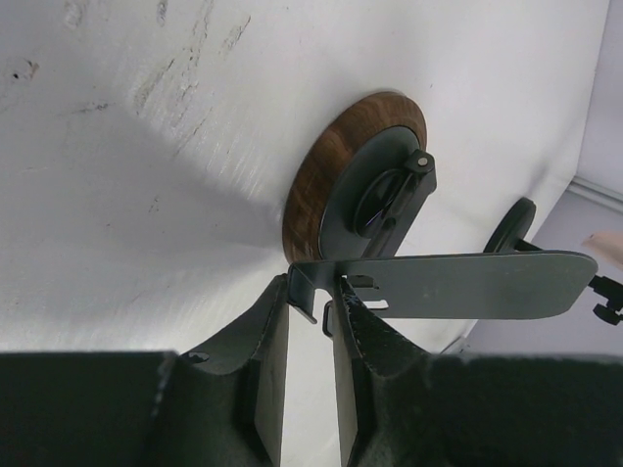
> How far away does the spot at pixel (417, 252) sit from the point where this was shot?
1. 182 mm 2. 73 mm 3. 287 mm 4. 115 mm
3. 287 mm
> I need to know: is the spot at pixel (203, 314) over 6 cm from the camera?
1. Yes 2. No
1. Yes
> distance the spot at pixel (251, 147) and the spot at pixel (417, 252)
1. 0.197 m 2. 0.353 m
1. 0.197 m
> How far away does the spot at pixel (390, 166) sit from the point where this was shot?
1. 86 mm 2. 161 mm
2. 161 mm
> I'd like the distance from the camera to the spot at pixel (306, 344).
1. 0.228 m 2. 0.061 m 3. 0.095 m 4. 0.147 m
1. 0.228 m
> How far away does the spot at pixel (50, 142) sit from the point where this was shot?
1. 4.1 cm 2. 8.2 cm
2. 8.2 cm
